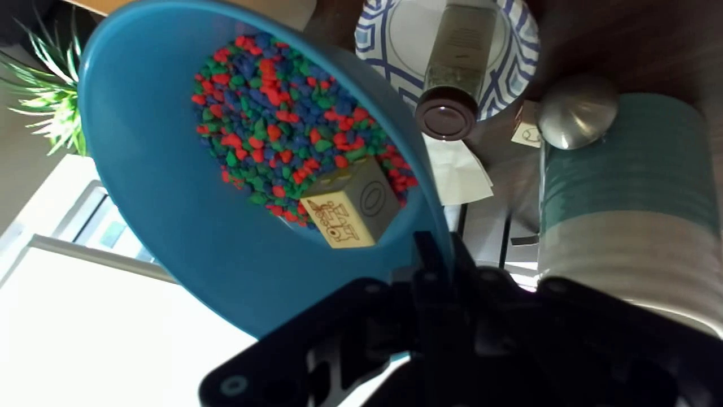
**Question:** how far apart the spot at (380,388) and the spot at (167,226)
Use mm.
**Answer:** Best guess: 178 mm.

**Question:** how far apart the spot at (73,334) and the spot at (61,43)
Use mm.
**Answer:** Best guess: 981 mm.

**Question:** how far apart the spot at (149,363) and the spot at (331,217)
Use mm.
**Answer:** Best guess: 1613 mm.

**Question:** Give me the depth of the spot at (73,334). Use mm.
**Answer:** It's roughly 1479 mm from the lens.

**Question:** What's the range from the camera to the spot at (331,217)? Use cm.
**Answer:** The spot at (331,217) sits about 20.4 cm away.

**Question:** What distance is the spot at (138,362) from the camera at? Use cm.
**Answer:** About 150.1 cm.

